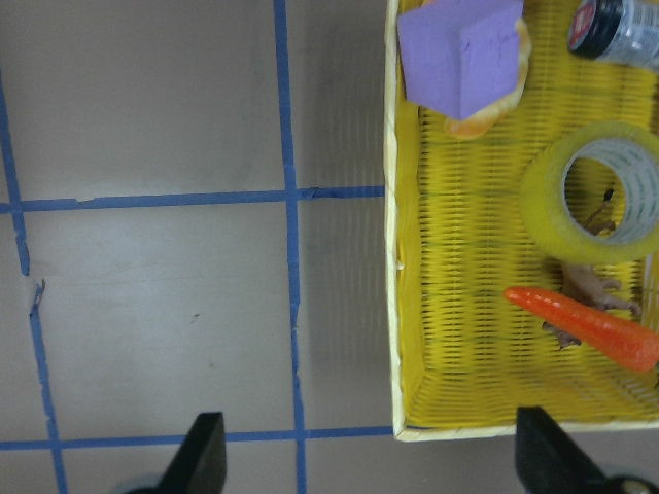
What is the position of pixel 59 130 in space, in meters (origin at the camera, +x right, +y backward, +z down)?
(-0.229, -0.402, -0.100)

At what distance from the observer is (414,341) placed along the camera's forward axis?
1.349 ft

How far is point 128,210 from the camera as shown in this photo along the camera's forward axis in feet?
1.370

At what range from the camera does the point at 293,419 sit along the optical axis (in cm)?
46.6

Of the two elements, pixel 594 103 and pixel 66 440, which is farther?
pixel 66 440

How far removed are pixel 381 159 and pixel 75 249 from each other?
28.2 centimetres

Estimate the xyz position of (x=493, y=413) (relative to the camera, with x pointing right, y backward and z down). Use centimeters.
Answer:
(13.7, -40.2, 13.8)

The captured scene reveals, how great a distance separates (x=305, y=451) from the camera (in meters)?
0.474

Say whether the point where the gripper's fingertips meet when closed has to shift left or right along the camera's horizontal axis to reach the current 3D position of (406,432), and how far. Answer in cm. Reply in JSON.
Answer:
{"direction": "right", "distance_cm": 4.8}

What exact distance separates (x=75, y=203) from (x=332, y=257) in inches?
9.00

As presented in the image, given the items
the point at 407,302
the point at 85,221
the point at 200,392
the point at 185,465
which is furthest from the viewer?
the point at 200,392

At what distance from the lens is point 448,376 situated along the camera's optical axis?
0.437 meters

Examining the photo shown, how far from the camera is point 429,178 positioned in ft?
1.334

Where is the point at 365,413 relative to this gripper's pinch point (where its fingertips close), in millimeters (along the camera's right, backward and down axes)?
(21, -305, 102)

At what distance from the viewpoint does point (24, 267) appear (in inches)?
16.86

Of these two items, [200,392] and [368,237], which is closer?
[368,237]

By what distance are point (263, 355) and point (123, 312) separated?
0.134 meters

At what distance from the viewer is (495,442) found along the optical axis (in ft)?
1.561

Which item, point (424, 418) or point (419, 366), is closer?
point (424, 418)

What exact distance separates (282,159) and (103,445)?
1.090 feet

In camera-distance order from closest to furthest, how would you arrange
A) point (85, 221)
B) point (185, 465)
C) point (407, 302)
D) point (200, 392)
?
point (185, 465) → point (407, 302) → point (85, 221) → point (200, 392)

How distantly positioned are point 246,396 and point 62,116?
0.297m

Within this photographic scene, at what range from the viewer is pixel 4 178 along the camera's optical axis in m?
0.410

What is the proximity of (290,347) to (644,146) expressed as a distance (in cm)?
33.4

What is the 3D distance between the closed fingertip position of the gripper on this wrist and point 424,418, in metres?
0.257

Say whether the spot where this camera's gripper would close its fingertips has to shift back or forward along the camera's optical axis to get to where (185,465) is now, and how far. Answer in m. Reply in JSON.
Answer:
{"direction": "back", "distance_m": 0.046}

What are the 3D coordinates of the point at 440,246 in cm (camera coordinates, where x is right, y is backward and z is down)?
(9.5, -41.7, -0.2)
